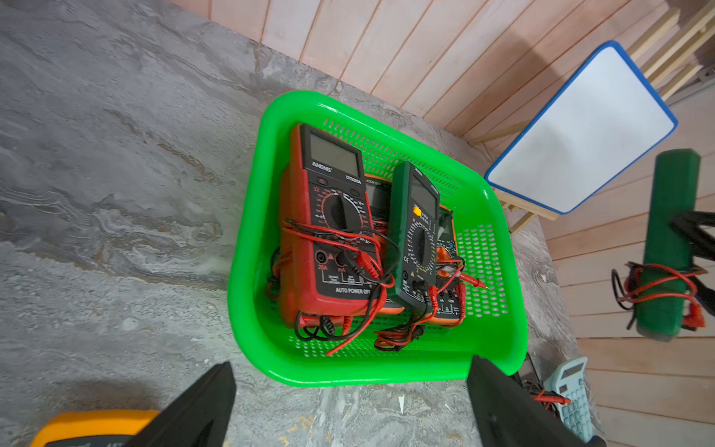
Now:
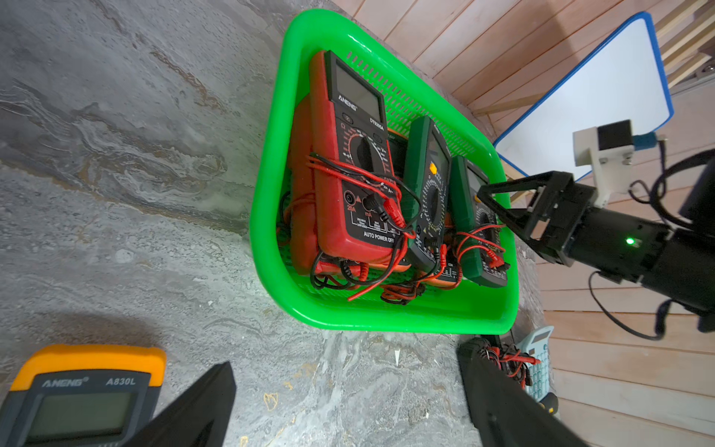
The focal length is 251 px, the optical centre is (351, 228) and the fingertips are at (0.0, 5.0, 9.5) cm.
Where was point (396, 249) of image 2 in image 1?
[373, 300]
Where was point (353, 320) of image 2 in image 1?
[331, 375]
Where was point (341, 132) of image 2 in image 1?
[314, 195]
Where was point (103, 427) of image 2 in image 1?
out of view
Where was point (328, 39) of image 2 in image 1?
[303, 113]
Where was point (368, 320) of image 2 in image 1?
[350, 373]
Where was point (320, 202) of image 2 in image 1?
[295, 262]
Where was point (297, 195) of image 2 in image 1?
[283, 252]
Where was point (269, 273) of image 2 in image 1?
[244, 337]
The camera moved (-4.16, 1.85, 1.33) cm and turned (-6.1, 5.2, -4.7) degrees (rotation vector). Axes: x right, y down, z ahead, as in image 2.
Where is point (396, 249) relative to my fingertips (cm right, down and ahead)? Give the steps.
Match in image 1: (373, 300)
Lens distortion: small
Without the rotation = (373, 300) rotated by (6.1, -5.2, 4.7) degrees = (345, 272)
Disparity in x = 345 − 396 = -51 px
Pixels from centre = 345 − 351 = -6 px
Depth = (focal length × move right − pixels from centre × move ahead) / disparity = (251 × (-4.16) − (-6) × 1.33) / (-51) = (-1044.16 − (-7.98)) / (-51) = -1036.18 / (-51) = 20.3 cm
Right of the camera = (x − centre x) × depth / focal length = (396 − 351) × 20.3 / 251 = 3.6 cm
Down from the camera = (y − centre y) × depth / focal length = (249 − 228) × 20.3 / 251 = 1.7 cm
Offset = (right, down, depth) − fingertips = (3.6, 1.7, 20.3) − (0.0, 5.0, 9.5) = (3.6, -3.3, 10.8) cm
Would closing now pinch that exact spot? no
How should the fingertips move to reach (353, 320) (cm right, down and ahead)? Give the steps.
Match in image 1: (331, 375)
Lens distortion: small
Without the rotation = (331, 375) rotated by (6.1, -5.2, 4.7) degrees = (299, 340)
Disparity in x = 299 − 353 = -54 px
Pixels from centre = 299 − 351 = -52 px
Depth = (focal length × move right − pixels from centre × move ahead) / disparity = (251 × (-4.16) − (-52) × 1.33) / (-54) = (-1044.16 − (-69.16)) / (-54) = -975 / (-54) = 18.1 cm
Right of the camera ≈ 0.2 cm
Down from the camera ≈ 6.2 cm
Offset = (right, down, depth) − fingertips = (0.2, 6.2, 18.1) − (0.0, 5.0, 9.5) = (0.2, 1.2, 8.6) cm
Would closing now pinch that exact spot? no
